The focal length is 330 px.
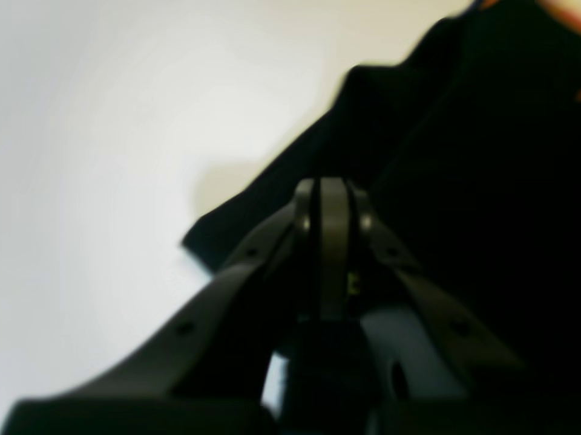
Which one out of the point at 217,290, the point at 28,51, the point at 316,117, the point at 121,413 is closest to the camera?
the point at 121,413

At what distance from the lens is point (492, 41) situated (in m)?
0.173

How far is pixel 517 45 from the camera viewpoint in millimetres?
171

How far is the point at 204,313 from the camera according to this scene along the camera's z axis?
2.61 inches

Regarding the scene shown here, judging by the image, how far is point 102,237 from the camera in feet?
0.812

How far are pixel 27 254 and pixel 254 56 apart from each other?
8.80 inches

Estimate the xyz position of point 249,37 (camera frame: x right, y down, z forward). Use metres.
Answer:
(-0.027, -0.121, 0.226)

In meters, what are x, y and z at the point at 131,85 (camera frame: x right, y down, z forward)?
(-0.114, -0.096, 0.254)

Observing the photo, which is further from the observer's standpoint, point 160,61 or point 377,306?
point 160,61

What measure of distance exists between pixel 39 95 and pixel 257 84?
0.608 ft

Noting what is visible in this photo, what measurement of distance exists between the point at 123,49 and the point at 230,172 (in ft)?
0.436

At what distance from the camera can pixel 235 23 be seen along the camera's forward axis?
230mm

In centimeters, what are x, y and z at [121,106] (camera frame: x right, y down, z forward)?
(-12.1, -8.1, 25.4)

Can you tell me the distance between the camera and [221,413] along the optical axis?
0.039 m

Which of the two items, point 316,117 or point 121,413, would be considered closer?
point 121,413

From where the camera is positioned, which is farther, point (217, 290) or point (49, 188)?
point (49, 188)

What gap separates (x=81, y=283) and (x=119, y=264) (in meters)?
0.034

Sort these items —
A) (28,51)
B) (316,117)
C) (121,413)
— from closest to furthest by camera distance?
(121,413) < (316,117) < (28,51)

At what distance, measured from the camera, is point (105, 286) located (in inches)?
9.57

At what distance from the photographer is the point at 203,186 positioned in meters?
0.227

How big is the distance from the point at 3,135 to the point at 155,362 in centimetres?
32.4

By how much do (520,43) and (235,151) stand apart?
0.180 meters

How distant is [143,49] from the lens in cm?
25.3
